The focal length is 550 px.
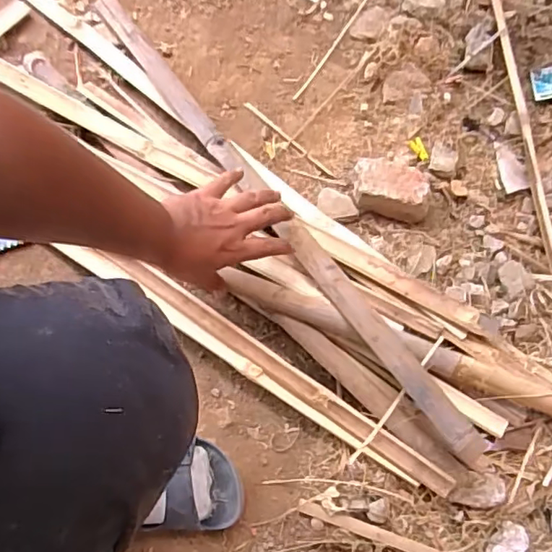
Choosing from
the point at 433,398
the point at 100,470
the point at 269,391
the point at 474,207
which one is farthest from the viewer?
the point at 474,207

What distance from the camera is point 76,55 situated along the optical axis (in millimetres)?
908

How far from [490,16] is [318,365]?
62.5 cm

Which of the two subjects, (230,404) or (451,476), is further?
(230,404)

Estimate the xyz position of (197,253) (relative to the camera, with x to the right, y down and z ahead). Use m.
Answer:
(-0.080, -0.019, 0.602)

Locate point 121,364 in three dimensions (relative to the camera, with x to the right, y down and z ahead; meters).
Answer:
(-0.076, 0.046, 0.279)

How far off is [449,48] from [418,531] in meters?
0.709

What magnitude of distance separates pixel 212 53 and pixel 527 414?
2.248 ft

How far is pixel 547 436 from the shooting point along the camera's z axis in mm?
632

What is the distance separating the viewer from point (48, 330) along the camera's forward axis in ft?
0.896

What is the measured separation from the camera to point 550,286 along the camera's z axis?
0.716 m

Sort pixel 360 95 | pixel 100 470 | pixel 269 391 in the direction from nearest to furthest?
pixel 100 470
pixel 269 391
pixel 360 95

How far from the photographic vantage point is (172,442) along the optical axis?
0.977ft

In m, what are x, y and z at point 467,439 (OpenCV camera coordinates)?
(0.209, 0.179, 0.567)

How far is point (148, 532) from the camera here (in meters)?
0.629

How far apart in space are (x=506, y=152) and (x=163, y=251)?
52.9cm

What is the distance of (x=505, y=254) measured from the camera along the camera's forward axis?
2.455 ft

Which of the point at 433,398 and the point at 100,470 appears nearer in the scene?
the point at 100,470

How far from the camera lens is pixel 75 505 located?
0.255 meters

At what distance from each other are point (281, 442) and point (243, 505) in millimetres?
90

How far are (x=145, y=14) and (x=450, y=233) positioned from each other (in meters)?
0.572

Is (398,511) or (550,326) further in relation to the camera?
(550,326)

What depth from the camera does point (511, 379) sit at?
61.2cm
